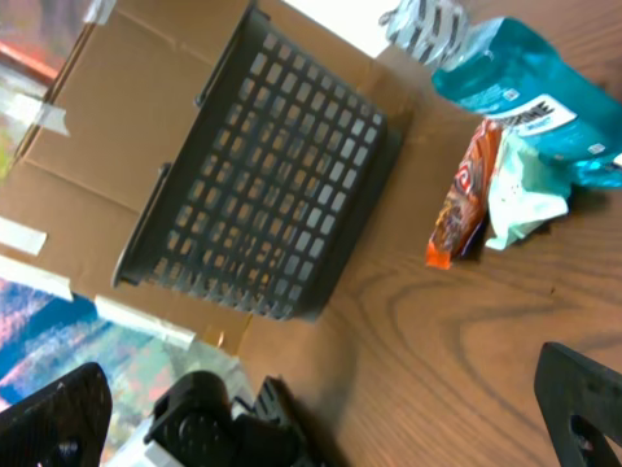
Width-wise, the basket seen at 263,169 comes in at 26.4 cm.
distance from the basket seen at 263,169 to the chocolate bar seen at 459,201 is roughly 26.9 cm
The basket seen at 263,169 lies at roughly 53.9 cm from the camera.
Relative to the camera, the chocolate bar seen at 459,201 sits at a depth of 35.1 cm.
